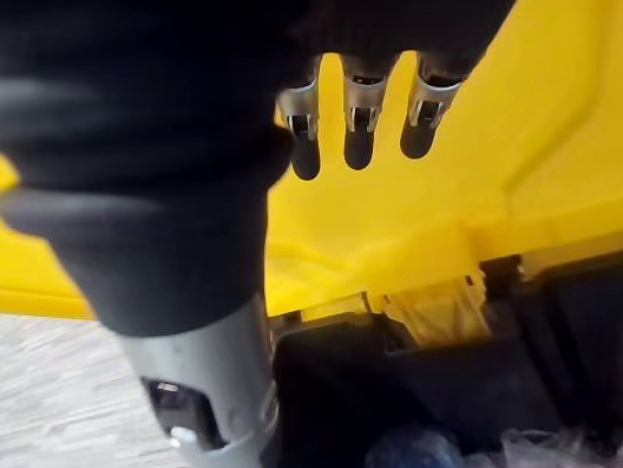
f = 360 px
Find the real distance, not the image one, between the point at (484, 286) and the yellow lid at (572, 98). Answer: 0.134 metres
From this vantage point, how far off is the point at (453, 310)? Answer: 0.276 metres
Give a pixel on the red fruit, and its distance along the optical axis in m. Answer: I'd need a view that shows the red fruit, and this one doesn't.
